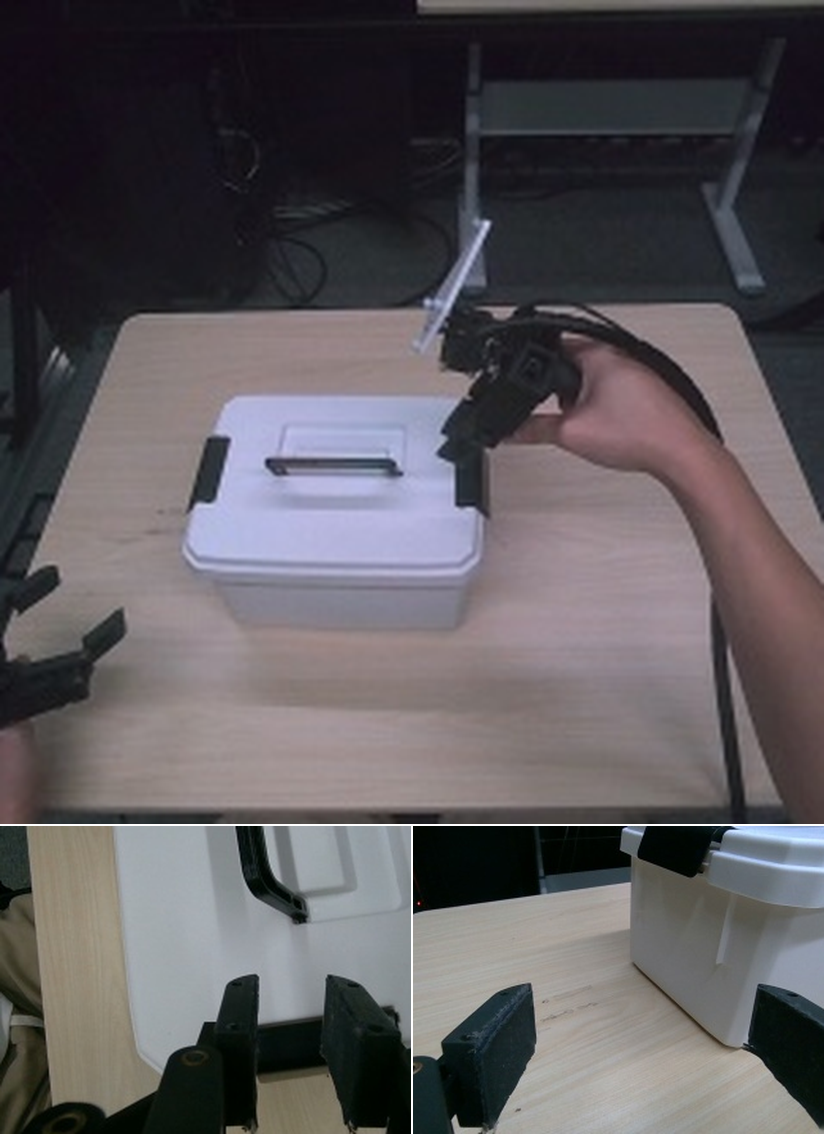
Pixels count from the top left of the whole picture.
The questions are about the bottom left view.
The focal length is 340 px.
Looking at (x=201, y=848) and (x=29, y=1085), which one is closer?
(x=201, y=848)

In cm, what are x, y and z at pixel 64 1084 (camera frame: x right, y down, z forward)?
(-12.4, 9.3, 32.8)

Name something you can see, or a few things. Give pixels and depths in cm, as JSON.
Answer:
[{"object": "lid", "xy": [184, 907], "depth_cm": 17.1}]

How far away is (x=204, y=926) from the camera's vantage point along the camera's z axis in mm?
168

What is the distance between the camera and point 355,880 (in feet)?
0.536

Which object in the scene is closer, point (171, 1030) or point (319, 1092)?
point (171, 1030)

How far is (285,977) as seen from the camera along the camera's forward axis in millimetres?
158

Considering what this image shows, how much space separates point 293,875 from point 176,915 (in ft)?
0.202

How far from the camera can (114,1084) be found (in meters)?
0.319

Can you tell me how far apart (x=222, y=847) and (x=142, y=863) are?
0.135ft

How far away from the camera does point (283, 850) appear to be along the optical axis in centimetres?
17.0

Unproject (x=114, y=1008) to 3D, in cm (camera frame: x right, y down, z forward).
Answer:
(-8.1, 2.6, 32.7)

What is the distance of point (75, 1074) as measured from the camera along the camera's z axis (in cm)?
32.7

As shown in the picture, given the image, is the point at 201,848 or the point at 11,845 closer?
the point at 201,848

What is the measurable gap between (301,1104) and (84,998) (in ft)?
0.709

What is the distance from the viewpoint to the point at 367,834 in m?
0.166

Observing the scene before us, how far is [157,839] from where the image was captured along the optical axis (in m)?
0.180

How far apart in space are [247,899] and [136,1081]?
214mm
